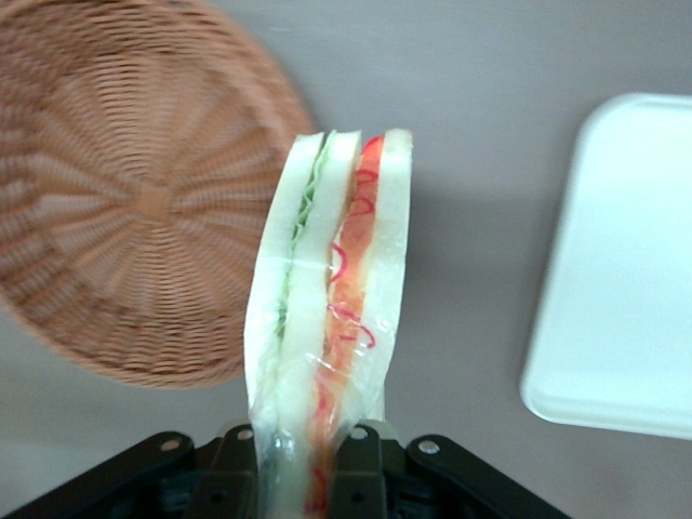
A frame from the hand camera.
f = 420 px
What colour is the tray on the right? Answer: White
Please tell me the depth of the basket near [141, 205] as seen from the camera. Answer: About 34.2 cm from the camera.
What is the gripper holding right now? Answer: A wrapped sandwich
Tell me how far it is between the surface at [313, 320] and the surface at [333, 278]. Answer: I get 1.5 cm.
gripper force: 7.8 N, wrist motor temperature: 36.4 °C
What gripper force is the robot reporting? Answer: 7.8 N
If you measured from the camera, how much farther would the surface at [447, 434] be than the surface at [313, 320]? Answer: Approximately 26.8 cm.
Is the sandwich near [330, 292] or the surface at [573, 76] the nearer one? Answer: Should be the sandwich near [330, 292].
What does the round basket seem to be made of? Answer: Woven wicker
